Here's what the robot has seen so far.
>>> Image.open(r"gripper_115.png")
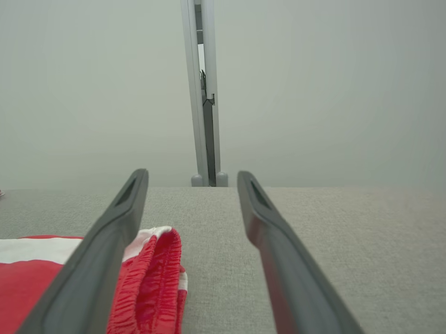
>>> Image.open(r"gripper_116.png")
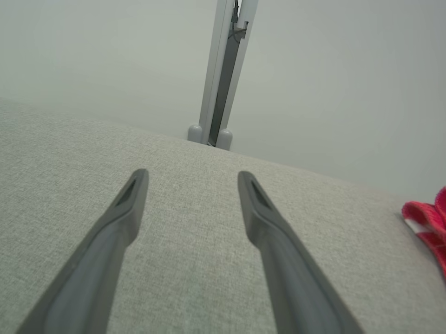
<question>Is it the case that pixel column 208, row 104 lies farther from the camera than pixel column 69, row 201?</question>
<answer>Yes.</answer>
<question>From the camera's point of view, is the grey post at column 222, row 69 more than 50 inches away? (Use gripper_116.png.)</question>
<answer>No.</answer>
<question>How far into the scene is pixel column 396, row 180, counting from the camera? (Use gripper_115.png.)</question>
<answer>30.1 inches.</answer>
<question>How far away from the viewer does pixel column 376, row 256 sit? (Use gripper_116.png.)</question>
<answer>7.9 inches.</answer>
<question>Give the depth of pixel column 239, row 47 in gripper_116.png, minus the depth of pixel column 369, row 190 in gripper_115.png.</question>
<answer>4.1 inches.</answer>
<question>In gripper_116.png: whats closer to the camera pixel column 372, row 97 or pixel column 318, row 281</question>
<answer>Pixel column 318, row 281.</answer>
